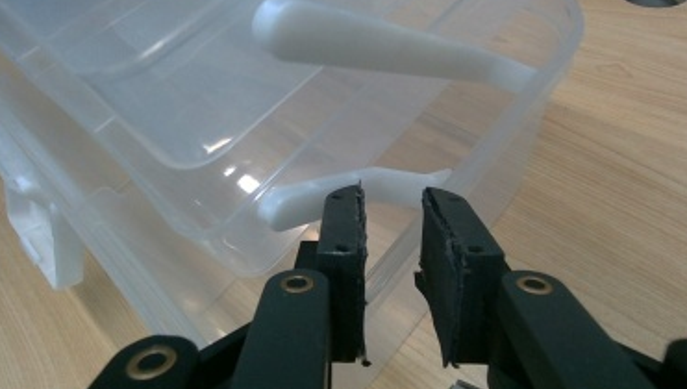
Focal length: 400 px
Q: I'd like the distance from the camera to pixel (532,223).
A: 21.2 centimetres
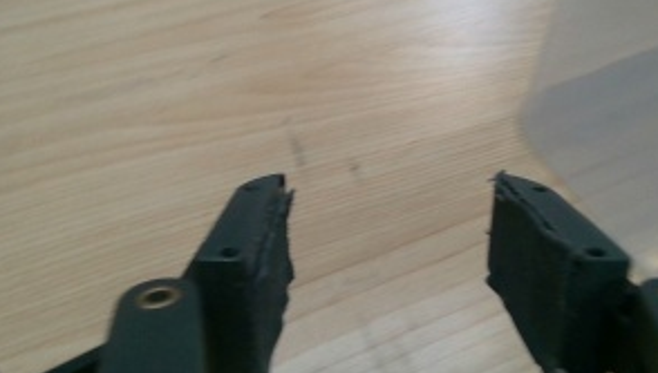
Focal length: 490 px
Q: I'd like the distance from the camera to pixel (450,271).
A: 17.8 centimetres
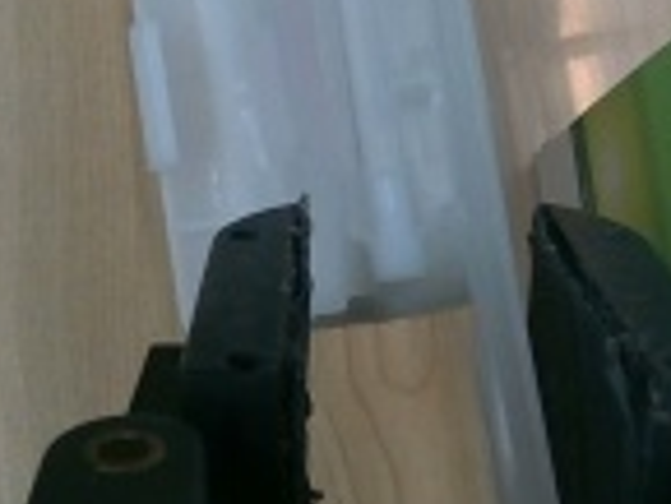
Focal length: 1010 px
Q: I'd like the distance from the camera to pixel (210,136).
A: 13.4 centimetres
